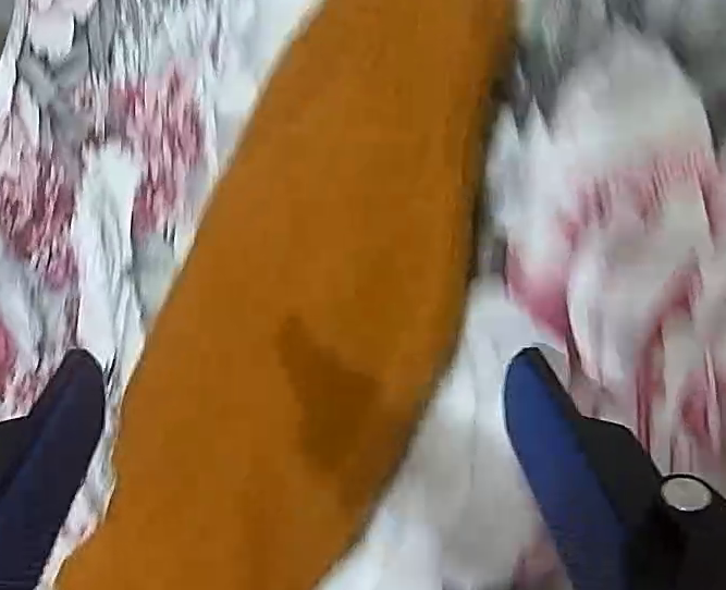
Q1. camera distance: the spot at column 676, row 428 less than the spot at column 531, row 340?
A1. yes

Q2. Let me know the depth of the spot at column 714, row 166. [inches] No need to be exact. Digits only.
A2. 4

Q3. How far does the camera sit from the spot at column 554, row 189? [inches] No need to be exact. Digits only.
A3. 5

Q4. Depth estimate for the spot at column 219, row 344, please. [inches] No need to be exact. Digits only.
A4. 8

Q5. So how far away from us is the spot at column 155, row 59 in this picture? [inches] No need to be exact. Digits only.
A5. 9

Q6. Find the depth of the spot at column 524, row 212. [inches] No need to be exact. Digits only.
A6. 5

